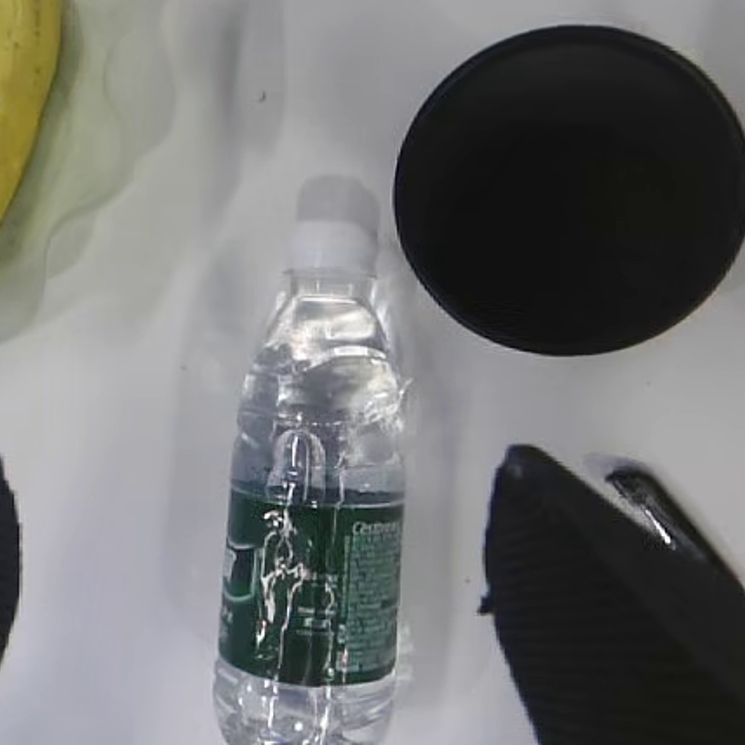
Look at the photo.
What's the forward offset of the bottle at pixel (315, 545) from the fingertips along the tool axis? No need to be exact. It's 11 cm.
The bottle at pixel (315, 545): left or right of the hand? Right!
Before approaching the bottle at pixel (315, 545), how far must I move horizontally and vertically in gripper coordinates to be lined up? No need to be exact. Move 2 cm to the right and 11 cm down.
